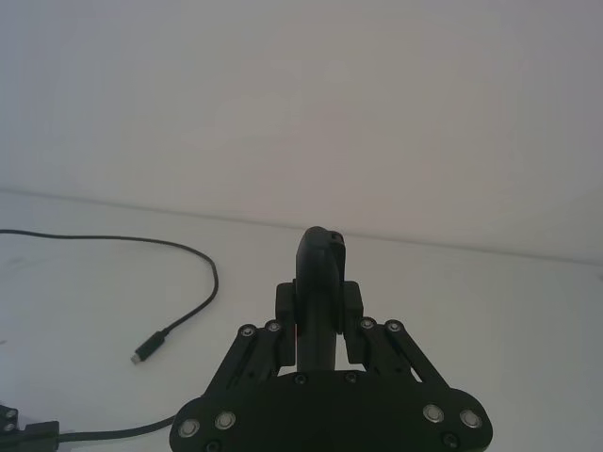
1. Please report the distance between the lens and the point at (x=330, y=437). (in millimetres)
92 mm
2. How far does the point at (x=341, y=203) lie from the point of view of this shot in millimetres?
542 mm
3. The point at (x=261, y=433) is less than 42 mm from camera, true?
No
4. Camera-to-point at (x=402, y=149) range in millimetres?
485 mm
